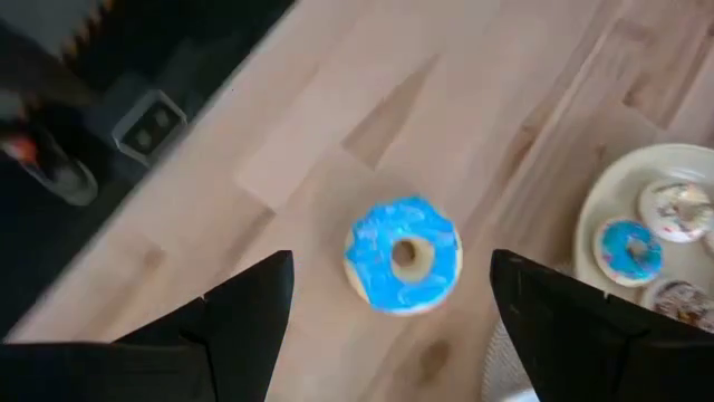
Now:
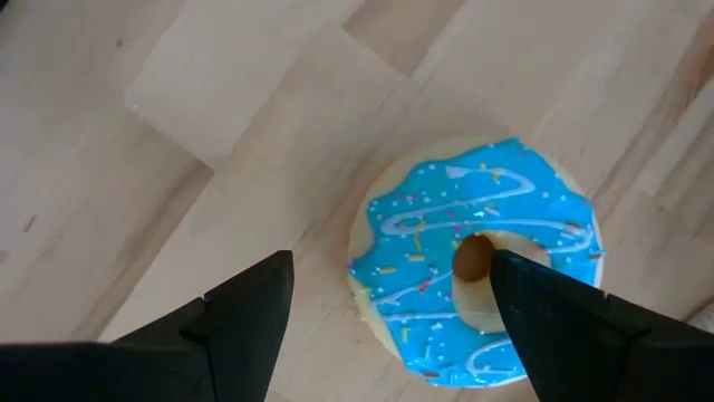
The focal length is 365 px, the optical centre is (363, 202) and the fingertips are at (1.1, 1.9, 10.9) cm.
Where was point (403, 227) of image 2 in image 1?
[368, 234]
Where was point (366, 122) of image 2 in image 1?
[351, 190]
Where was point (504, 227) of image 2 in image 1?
[413, 235]
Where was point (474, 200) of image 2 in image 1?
[399, 222]
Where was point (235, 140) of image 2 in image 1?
[287, 198]
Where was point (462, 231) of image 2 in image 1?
[394, 236]
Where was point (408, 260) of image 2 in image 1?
[370, 249]
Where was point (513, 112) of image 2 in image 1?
[422, 183]
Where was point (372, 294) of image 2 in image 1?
[354, 264]
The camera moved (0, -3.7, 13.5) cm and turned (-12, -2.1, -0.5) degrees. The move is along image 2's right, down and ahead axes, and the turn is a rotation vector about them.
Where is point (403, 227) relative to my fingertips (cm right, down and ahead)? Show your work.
In image 1: (368, 234)
Lens distortion: small
With the camera's turn undone = (368, 234) rotated by (12, 2.1, 0.5) degrees = (382, 157)
Parallax in y = 157 − 227 = -70 px
Pixels from centre = 157 − 202 = -45 px
Depth = (focal length × move down − pixels from centre × move ahead) ÷ parallax = (365 × (-3.7) − (-45) × 13.5) ÷ (-70) = (-1350.5 − (-607.5)) ÷ (-70) = -743 ÷ (-70) = 10.6 cm
Right of the camera = (x − centre x) × depth ÷ focal length = (403 − 363) × 10.6 ÷ 365 = 1.2 cm
Down from the camera = (y − centre y) × depth ÷ focal length = (227 − 202) × 10.6 ÷ 365 = 0.7 cm
From the fingertips = (right, down, depth) − fingertips = (1.2, 0.7, 10.6) − (1.1, 1.9, 10.9) = (0.1, -1.2, -0.3) cm
Is that point where the fingertips would close? maybe
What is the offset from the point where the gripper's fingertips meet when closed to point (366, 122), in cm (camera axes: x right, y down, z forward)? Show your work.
In image 1: (351, 190)
Lens distortion: small
With the camera's turn undone = (351, 190) rotated by (12, 2.1, 0.5) degrees = (365, 112)
Parallax in y = 112 − 122 = -10 px
Pixels from centre = 112 − 202 = -90 px
Depth = (focal length × move down − pixels from centre × move ahead) ÷ parallax = (365 × (-3.7) − (-90) × 13.5) ÷ (-10) = (-1350.5 − (-1215)) ÷ (-10) = -135.5 ÷ (-10) = 13.6 cm
Right of the camera = (x − centre x) × depth ÷ focal length = (366 − 363) × 13.6 ÷ 365 = 0.1 cm
Down from the camera = (y − centre y) × depth ÷ focal length = (122 − 202) × 13.6 ÷ 365 = -3.0 cm
From the fingertips = (right, down, depth) − fingertips = (0.1, -3.0, 13.6) − (1.1, 1.9, 10.9) = (-1.0, -4.9, 2.7) cm
Is that point where the fingertips would close? no
